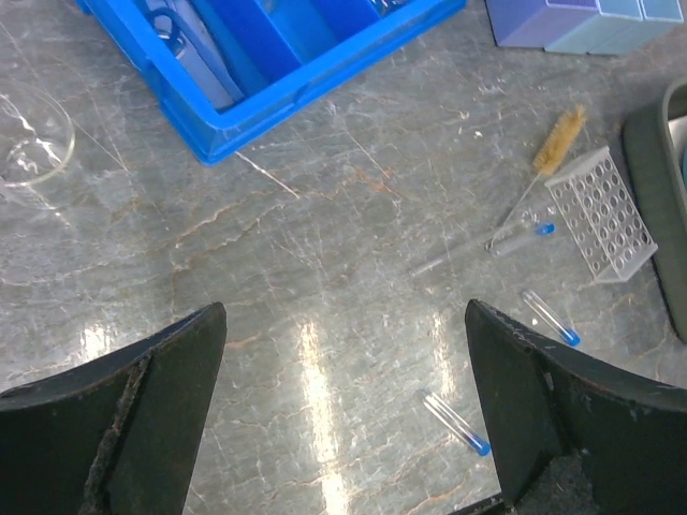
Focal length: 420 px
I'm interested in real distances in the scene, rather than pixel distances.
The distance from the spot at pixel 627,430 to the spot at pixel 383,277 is 31 cm.
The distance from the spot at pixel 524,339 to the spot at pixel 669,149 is 49 cm.
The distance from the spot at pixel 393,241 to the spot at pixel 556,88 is 30 cm.
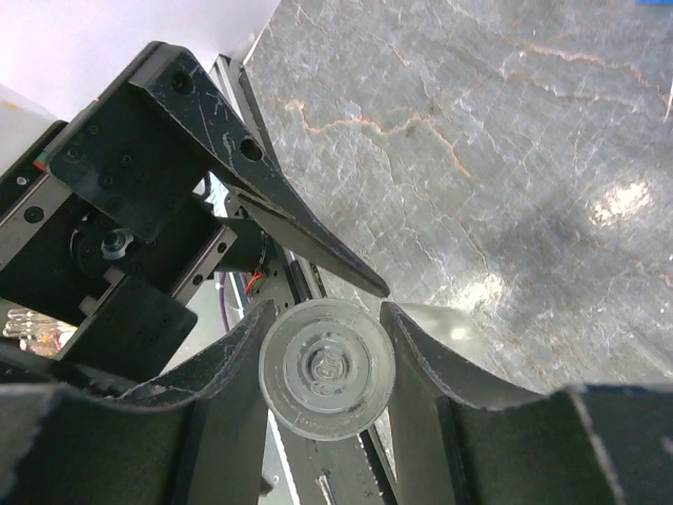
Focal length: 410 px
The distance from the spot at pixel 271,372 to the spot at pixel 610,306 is 22 cm.
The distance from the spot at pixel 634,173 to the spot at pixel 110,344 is 29 cm.
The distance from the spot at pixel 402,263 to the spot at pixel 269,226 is 19 cm.
